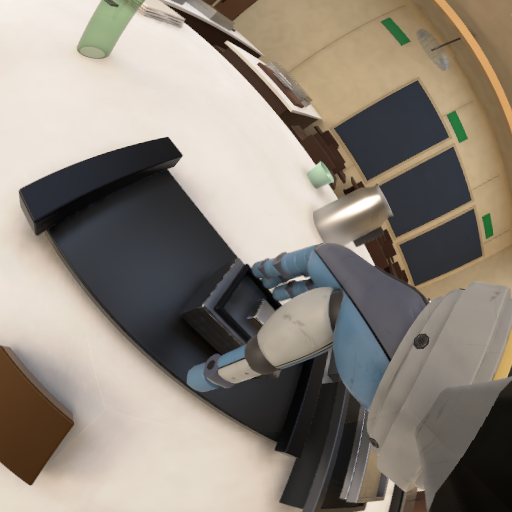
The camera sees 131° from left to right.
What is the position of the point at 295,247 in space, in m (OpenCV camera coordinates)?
(0.068, -0.015, 0.381)

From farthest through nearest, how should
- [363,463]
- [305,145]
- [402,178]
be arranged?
[402,178] → [305,145] → [363,463]

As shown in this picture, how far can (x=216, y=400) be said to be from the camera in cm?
15.3

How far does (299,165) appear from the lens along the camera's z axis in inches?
24.17

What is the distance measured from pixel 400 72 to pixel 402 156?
1648mm

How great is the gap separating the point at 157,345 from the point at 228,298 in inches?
2.47

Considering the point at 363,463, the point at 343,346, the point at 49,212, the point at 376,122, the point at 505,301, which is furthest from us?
the point at 376,122

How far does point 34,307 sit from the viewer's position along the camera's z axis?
0.09 m

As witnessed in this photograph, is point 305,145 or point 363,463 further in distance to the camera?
point 305,145

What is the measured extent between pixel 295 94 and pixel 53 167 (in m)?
2.47

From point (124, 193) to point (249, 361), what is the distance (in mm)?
166

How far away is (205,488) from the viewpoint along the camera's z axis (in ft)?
0.37

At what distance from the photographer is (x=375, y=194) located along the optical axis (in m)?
0.42

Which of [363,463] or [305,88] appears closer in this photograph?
[363,463]

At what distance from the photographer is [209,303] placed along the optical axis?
0.481 ft

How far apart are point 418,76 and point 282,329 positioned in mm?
4875

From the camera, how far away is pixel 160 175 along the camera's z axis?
202 mm

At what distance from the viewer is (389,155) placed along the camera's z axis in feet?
11.09

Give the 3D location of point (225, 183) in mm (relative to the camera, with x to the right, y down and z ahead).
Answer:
(-43, -102, 303)

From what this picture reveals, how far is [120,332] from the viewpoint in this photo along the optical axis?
0.439ft

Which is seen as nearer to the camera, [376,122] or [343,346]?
[343,346]

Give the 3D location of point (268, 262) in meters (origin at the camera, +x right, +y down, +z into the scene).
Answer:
(0.009, 0.005, 0.163)

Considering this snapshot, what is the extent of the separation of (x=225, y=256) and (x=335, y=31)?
482.9 cm
